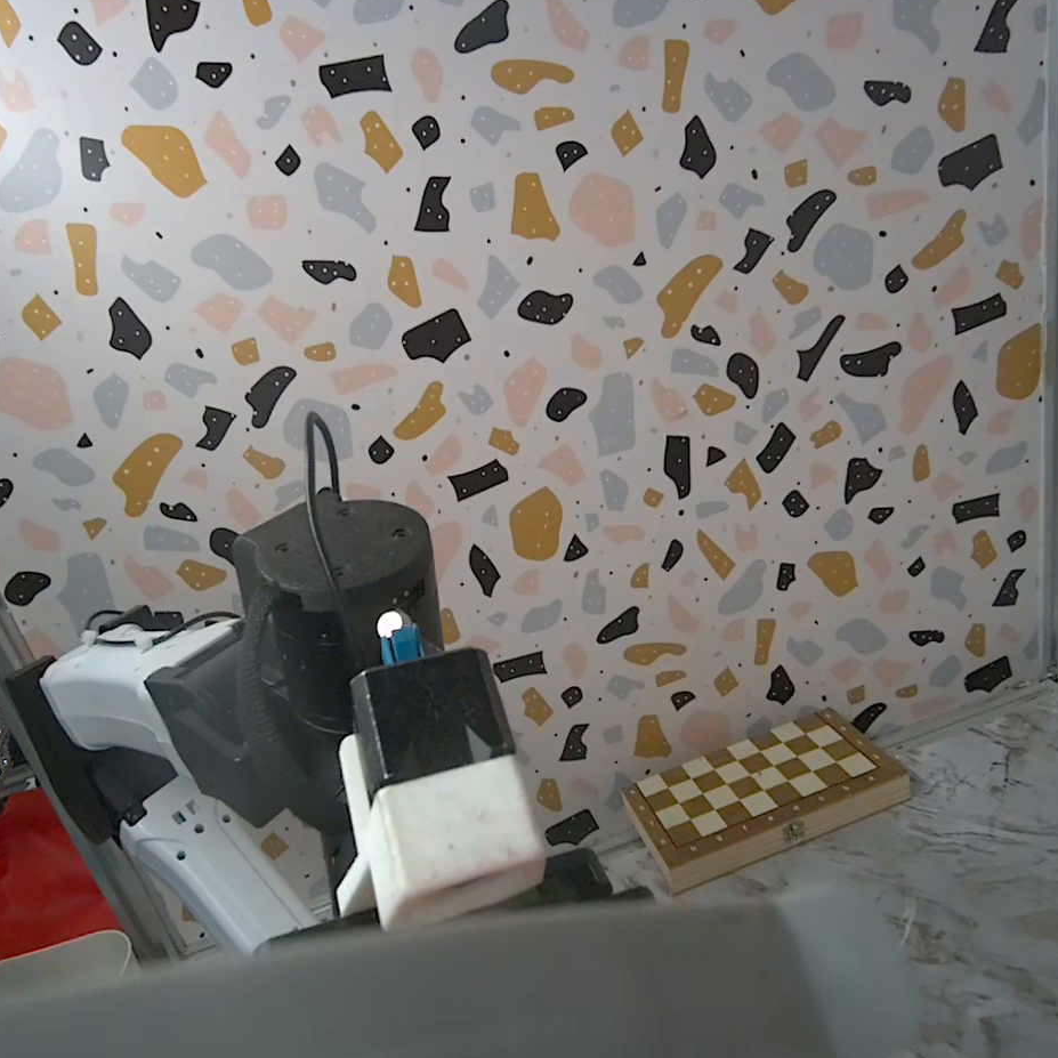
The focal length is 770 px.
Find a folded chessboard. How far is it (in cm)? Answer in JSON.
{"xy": [773, 794], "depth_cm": 72.5}
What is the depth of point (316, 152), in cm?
61.4
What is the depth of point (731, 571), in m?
0.783
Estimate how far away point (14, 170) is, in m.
0.577
